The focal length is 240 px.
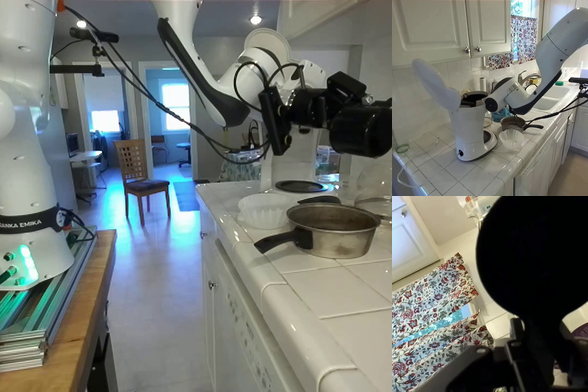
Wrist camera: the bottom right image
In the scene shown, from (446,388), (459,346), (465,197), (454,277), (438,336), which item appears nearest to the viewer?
(446,388)

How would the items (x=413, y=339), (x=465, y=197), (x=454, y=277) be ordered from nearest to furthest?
(x=413, y=339), (x=454, y=277), (x=465, y=197)

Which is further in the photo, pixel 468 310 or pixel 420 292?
pixel 420 292

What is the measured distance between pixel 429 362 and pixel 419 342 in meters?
0.154

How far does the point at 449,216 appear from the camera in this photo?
7.006 feet

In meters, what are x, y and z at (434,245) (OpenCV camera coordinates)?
(-0.483, -0.420, 2.104)

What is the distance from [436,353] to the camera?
868 mm

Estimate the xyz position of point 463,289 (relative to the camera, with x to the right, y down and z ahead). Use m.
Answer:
(-0.128, -0.020, 1.164)

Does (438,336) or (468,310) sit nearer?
(438,336)

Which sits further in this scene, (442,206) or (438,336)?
(442,206)

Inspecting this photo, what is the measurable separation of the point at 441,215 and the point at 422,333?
1.364 m

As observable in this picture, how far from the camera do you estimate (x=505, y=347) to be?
12.8 cm

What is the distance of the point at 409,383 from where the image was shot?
86.1cm

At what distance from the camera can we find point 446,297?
1213 millimetres

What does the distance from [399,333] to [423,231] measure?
1074 mm

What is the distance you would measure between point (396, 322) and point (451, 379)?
1251 millimetres

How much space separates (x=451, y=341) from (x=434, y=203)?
1505mm

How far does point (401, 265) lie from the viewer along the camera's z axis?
2069 mm

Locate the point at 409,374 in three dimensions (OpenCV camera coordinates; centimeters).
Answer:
(-29.3, 29.4, 86.3)

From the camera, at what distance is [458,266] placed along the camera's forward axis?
52.69 inches

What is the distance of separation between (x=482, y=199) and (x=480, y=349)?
1460 mm

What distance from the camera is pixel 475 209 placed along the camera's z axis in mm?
1503

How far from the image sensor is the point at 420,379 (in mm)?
860
